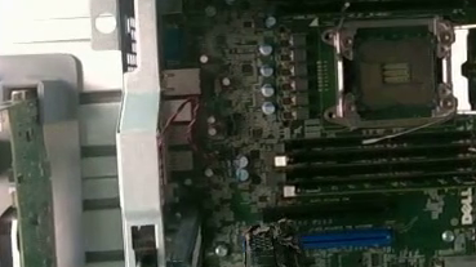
the CPU socket at (392, 62) to the motherboard at (374, 105) dist - 3.3 centimeters
the CPU socket real width - 8.2 centimeters
